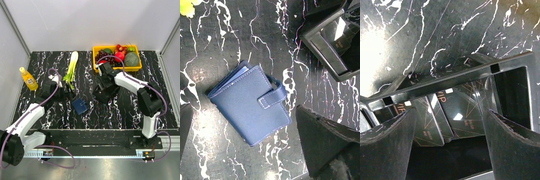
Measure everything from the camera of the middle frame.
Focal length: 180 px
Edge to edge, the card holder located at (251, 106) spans 4 inches.
